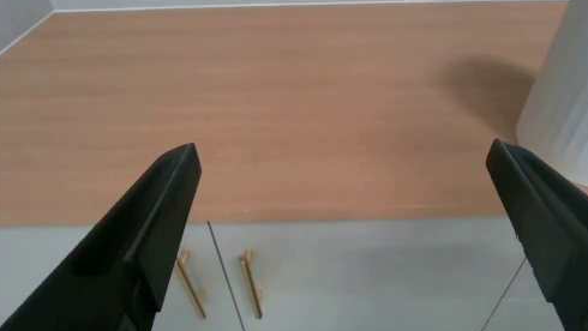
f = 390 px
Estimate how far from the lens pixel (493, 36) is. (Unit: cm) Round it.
Approximately 68 cm.

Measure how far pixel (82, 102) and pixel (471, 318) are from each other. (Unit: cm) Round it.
Approximately 71 cm.

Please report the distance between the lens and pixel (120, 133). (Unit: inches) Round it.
Approximately 21 in.

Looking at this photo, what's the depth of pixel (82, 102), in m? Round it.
Approximately 0.60 m.

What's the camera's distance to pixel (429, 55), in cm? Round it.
Approximately 64 cm.

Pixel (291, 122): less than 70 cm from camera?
Yes.

